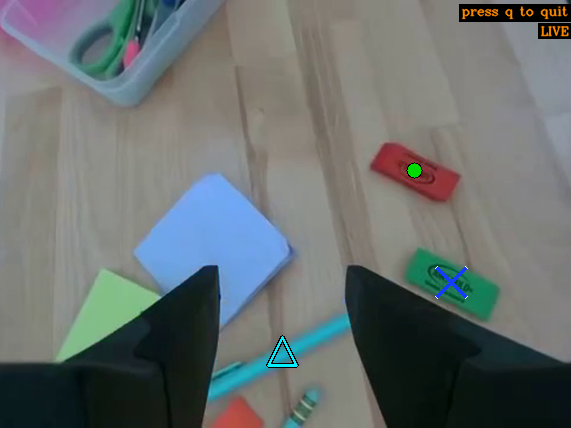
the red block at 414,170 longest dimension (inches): 2.0
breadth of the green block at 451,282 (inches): 0.8
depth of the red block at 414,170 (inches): 9.2
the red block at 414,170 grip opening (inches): 0.8
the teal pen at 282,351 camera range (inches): 8.5
